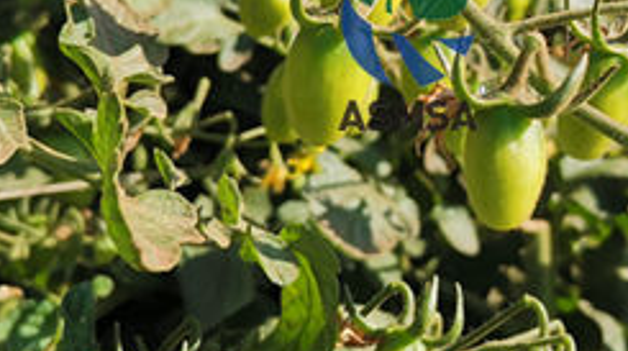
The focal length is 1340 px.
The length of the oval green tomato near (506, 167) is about 0.030 m.
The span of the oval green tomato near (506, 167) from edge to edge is 0.020 m.
